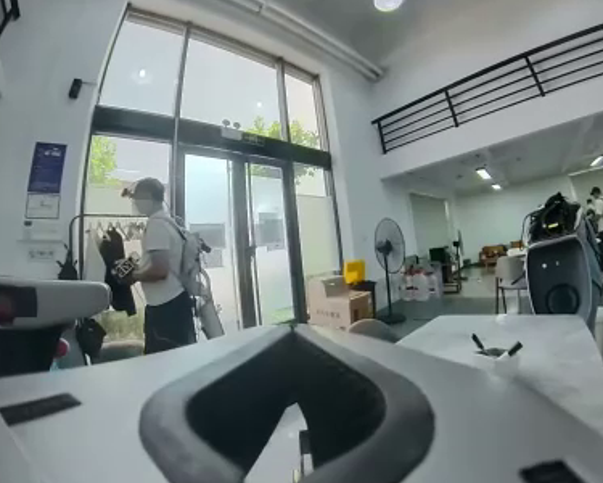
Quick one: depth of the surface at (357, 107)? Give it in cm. 433.7 cm.
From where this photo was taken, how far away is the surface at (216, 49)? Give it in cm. It's roughly 285.4 cm from the lens.
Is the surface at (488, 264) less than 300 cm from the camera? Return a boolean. False
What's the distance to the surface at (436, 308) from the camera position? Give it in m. Looks like 3.498 m.
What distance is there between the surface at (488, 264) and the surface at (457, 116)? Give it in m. Somewhere around 4.685 m.
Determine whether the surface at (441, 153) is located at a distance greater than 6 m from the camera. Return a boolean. False
